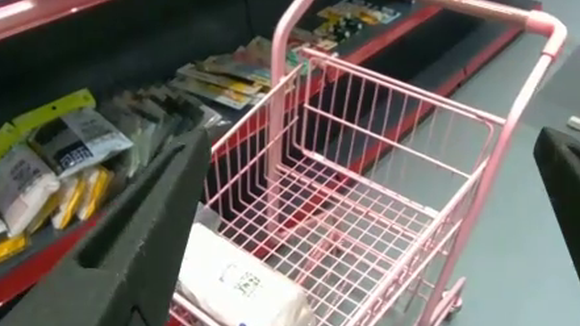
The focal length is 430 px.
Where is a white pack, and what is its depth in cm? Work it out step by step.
Position in the image: (240, 296)
Endpoints: (224, 324), (265, 265)
Apparent size = √((265 − 224)² + (324 − 265)²) = 72 px
Actual size ≈ 7.3 cm
Depth = focal length × actual size ÷ apparent size = 430 × 7.3 ÷ 72 = 43.6 cm
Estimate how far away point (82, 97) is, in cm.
93.5
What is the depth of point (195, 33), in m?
1.166
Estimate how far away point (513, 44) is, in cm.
224.2
